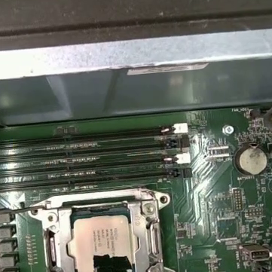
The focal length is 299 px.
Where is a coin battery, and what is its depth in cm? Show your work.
Location: (252, 160)
Edge pixels: (239, 148), (262, 171)
Size in pixels = sqrt((262 - 239)**2 + (171 - 148)**2) = 33 px
Actual size ~ 2.3 cm
Distance = focal length * actual size / size in pixels = 299 * 2.3 / 33 = 20.8 cm
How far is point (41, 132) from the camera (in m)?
0.217
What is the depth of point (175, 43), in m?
0.070
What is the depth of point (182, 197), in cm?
21.8
